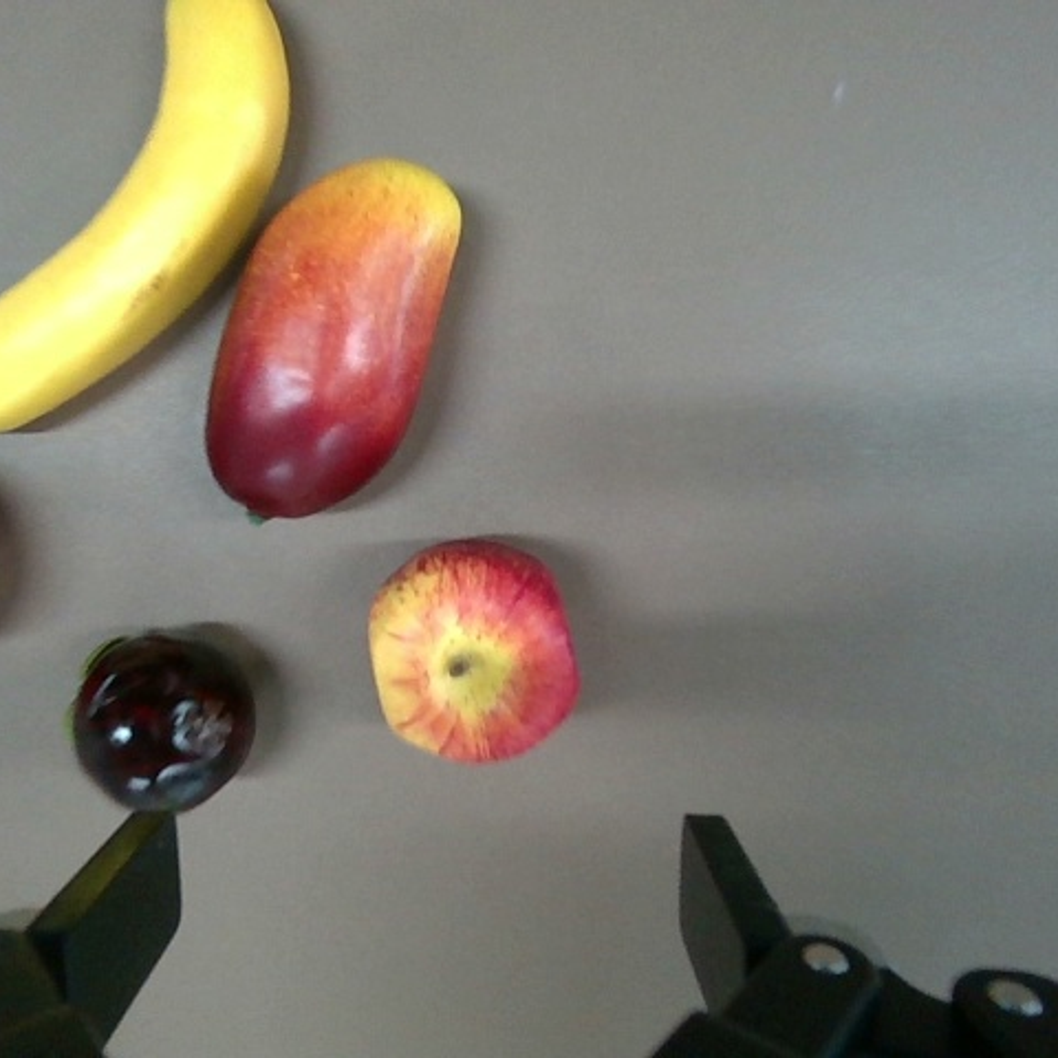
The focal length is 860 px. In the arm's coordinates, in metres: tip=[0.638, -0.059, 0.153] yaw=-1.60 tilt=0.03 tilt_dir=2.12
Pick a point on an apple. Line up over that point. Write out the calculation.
Apple: pixel (468, 627)
Going straight down, the gripper lands at: (457, 708)
Offset right in the picture ≈ 0.004 m
Offset up in the picture ≈ 0.025 m
Picture right, in the arm's axes = (cos(yaw), sin(yaw)) = (cos(-1.60), sin(-1.60)) = (-0.029, -1.000)
Picture up, in the arm's axes = (-sin(yaw), cos(yaw)) = (1.000, -0.029)
Move = offset right × picture right + offset up × picture up = 0.004 × (-0.029, -1.000) + 0.025 × (1.000, -0.029) = (0.025, -0.005) m
New position = tip + move = (0.638, -0.059) + (0.025, -0.005) = (0.663, -0.064) m
Length of the move = √(0.025² + (-0.005)²) = 0.025 m
Already lined up (within 0.02 m)? 0.025 ≥ 0.02, so no
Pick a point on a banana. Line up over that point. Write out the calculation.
Banana: pixel (184, 208)
Going straight down, the gripper lands at: (457, 708)
Offset right in the picture ≈ -0.084 m
Offset up in the picture ≈ 0.157 m
Picture right, in the arm's axes = (cos(yaw), sin(yaw)) = (cos(-1.60), sin(-1.60)) = (-0.029, -1.000)
Picture up, in the arm's axes = (-sin(yaw), cos(yaw)) = (1.000, -0.029)
Move = offset right × picture right + offset up × picture up = -0.084 × (-0.029, -1.000) + 0.157 × (1.000, -0.029) = (0.159, 0.079) m
New position = tip + move = (0.638, -0.059) + (0.159, 0.079) = (0.797, 0.020) m
Length of the move = √(0.159² + 0.079²) = 0.178 m
Already lined up (within 0.02 m)? 0.178 ≥ 0.02, so no
